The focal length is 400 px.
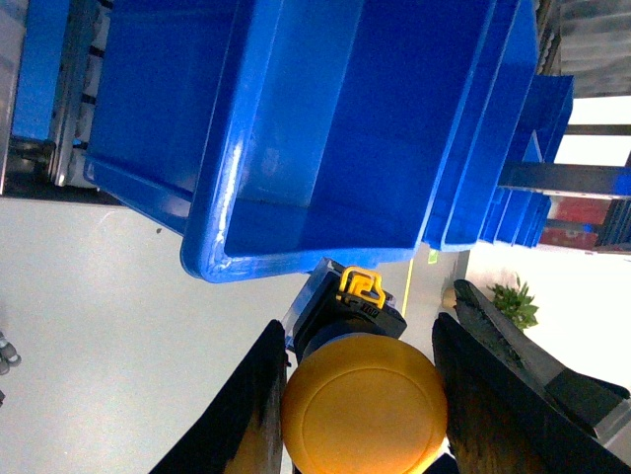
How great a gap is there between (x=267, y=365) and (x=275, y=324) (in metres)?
0.02

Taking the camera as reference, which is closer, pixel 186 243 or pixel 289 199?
pixel 186 243

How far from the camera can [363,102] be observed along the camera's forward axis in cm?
53.7

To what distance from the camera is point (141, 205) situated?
271mm

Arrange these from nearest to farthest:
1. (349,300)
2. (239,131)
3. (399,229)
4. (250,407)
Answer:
(250,407)
(349,300)
(239,131)
(399,229)

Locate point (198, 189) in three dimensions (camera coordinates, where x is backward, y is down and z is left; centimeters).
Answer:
(-20.6, -2.8, 6.1)

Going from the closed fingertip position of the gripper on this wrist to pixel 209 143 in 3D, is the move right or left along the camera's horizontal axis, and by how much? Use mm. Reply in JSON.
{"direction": "left", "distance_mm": 62}

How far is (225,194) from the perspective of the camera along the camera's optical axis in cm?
20.4

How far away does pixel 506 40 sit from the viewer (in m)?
0.54

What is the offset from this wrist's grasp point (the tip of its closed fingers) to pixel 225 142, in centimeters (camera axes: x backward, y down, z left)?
(-9.3, -7.1, 5.3)

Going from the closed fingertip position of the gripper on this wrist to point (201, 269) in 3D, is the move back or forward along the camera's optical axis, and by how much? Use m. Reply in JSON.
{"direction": "forward", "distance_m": 0.106}

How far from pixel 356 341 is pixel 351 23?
1.843 ft

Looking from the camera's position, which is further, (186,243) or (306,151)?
(306,151)

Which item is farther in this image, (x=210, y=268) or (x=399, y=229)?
(x=399, y=229)

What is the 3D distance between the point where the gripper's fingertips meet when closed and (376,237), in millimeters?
384

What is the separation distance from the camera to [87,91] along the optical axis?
0.33 metres

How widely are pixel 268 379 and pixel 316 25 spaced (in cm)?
49.9

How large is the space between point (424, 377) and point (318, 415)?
2.3cm

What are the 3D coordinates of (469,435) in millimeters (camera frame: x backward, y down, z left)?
(-73, 36, -29)

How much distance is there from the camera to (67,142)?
0.33 metres

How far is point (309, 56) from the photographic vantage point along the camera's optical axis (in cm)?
48.2

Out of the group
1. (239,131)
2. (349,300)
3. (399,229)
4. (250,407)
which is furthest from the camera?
(399,229)

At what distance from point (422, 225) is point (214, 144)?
355mm

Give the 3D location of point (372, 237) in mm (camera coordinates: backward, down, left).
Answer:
(-470, -6, -68)

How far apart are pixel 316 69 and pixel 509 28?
10.91 inches

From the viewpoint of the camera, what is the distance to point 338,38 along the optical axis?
525 millimetres

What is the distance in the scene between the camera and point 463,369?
0.08m
